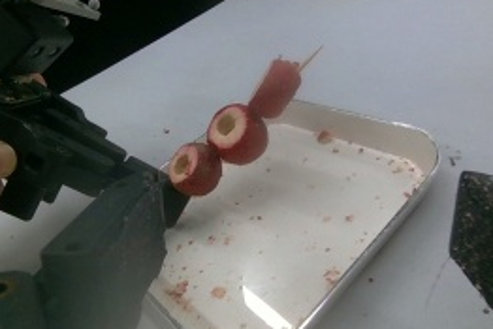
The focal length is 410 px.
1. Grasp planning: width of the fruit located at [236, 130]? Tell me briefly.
A gripper closing on the fruit located at [236, 130] needs an opening of about 0.03 m.
